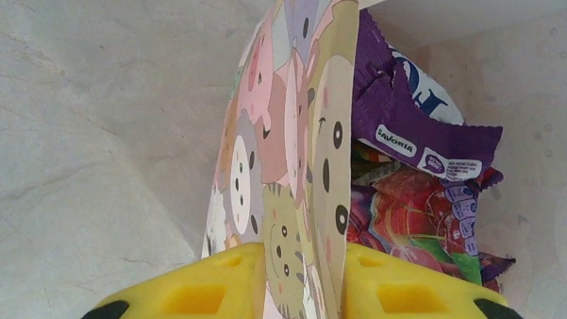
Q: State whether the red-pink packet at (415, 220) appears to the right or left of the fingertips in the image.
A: right
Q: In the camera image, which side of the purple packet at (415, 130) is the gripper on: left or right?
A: left
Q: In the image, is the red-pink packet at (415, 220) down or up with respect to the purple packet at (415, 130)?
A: down
